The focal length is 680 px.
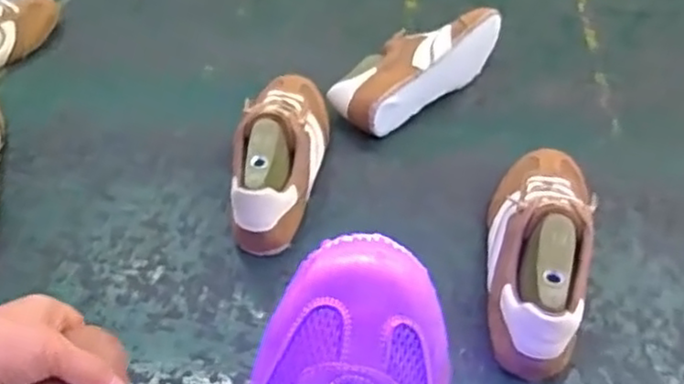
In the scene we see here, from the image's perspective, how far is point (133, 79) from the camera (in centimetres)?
89.6

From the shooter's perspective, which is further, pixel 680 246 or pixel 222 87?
pixel 222 87

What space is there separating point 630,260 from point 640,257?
0.47 inches

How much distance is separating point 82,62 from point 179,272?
0.432m

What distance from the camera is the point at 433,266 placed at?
2.198 feet

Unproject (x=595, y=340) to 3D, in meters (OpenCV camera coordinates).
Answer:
(0.228, 0.134, 0.608)

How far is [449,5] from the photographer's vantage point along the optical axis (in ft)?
3.443

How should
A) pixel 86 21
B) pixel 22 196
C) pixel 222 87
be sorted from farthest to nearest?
pixel 86 21 > pixel 222 87 > pixel 22 196

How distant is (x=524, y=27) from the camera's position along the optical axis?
3.303 feet

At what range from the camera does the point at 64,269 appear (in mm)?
654

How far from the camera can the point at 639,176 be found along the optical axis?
2.542 feet

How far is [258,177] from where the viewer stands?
63.0cm

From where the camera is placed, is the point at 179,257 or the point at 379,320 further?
the point at 179,257

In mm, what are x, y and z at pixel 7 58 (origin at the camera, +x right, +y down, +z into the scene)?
(-451, -181, 912)

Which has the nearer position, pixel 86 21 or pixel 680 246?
pixel 680 246

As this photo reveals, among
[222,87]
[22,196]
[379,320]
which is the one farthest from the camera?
[222,87]

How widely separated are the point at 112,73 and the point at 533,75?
0.566 m

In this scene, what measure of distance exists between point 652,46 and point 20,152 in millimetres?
861

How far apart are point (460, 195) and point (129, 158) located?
0.381 meters

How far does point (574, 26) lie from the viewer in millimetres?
1015

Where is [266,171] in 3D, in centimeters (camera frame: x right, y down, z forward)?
(-7.1, -1.9, 63.3)

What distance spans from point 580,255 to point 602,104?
0.333 meters

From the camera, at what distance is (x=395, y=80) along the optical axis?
77.4cm
